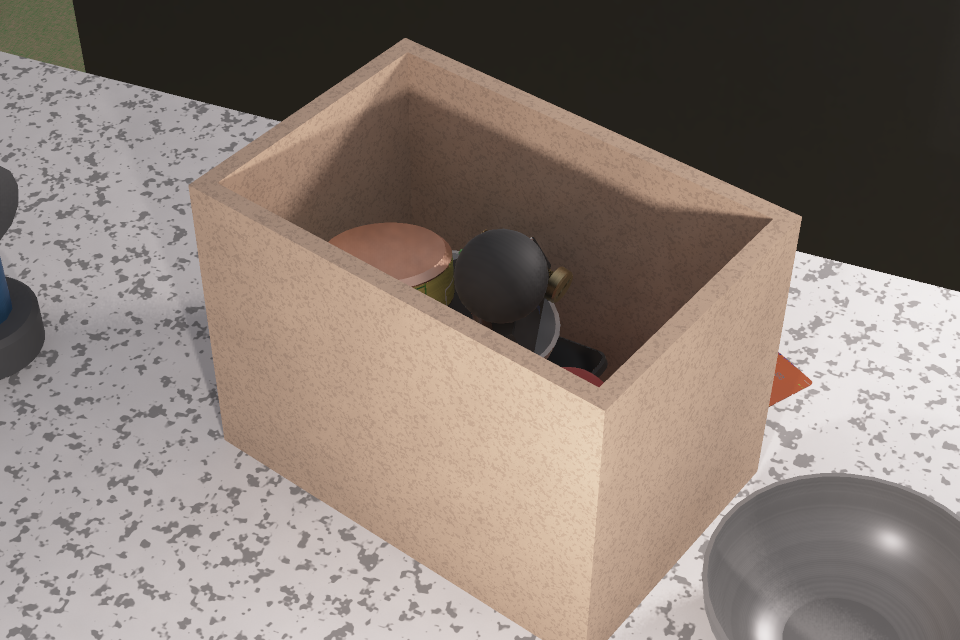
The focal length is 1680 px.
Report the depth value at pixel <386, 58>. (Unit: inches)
43.0 in
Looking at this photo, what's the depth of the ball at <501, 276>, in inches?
38.6 in
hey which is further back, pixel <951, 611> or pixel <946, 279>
pixel <946, 279>
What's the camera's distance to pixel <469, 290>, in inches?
39.0 in
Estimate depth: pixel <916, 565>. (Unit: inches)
41.0 in
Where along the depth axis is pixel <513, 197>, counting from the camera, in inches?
43.8 in
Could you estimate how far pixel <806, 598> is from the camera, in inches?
41.1 in
